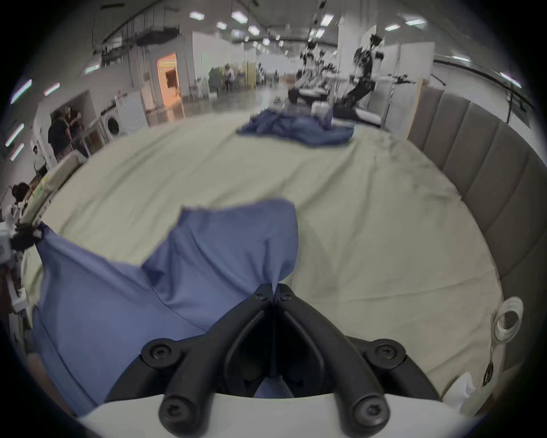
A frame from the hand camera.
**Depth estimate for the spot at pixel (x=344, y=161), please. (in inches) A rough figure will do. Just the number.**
14

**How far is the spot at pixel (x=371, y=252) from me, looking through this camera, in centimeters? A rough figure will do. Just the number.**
20

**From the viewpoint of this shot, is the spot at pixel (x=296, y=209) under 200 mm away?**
nope

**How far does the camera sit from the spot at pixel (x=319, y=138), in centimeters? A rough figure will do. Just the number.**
40

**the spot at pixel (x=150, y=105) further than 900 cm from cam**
nope

